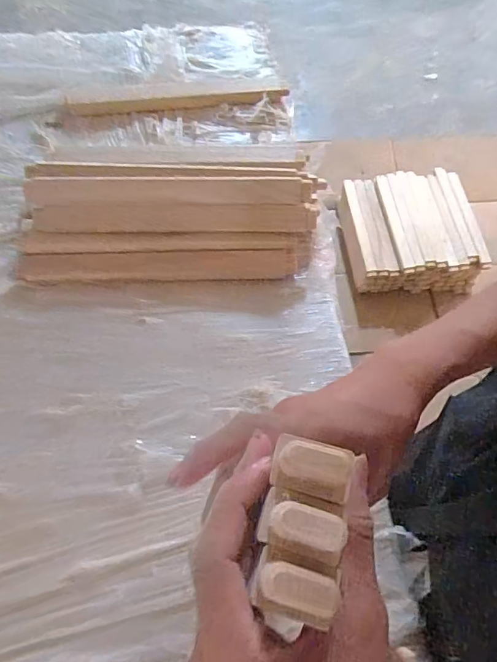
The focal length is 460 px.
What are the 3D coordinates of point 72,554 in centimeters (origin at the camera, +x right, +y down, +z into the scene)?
(-16.7, 21.2, 43.6)

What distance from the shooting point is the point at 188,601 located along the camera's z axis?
0.427m

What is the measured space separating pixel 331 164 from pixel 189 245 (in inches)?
41.29

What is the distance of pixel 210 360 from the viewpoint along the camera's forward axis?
515 millimetres

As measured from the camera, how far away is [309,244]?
0.590 m

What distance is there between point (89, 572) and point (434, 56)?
2156mm

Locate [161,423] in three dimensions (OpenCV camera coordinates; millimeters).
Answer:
(-93, 99, 488)

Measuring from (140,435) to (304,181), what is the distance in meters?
0.345

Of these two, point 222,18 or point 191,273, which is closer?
point 191,273

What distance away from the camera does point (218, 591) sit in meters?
0.150

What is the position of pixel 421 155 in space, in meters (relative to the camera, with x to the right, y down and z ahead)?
(0.597, -0.608, 1.587)

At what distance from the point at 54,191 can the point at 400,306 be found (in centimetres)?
109.2

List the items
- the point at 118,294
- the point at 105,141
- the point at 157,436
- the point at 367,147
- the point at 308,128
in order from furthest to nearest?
the point at 308,128, the point at 367,147, the point at 105,141, the point at 118,294, the point at 157,436

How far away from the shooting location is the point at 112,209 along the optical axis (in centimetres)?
53.5

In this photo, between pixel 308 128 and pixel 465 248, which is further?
pixel 308 128

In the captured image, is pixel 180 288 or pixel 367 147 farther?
pixel 367 147

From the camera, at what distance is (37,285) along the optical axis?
53.1 cm

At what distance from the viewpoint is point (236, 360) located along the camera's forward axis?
517mm

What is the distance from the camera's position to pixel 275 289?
22.10 inches

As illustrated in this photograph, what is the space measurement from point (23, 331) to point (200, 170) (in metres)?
0.276

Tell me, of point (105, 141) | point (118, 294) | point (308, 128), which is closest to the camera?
point (118, 294)

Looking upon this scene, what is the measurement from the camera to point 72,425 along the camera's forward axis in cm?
47.8

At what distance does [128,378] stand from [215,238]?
7.55 inches
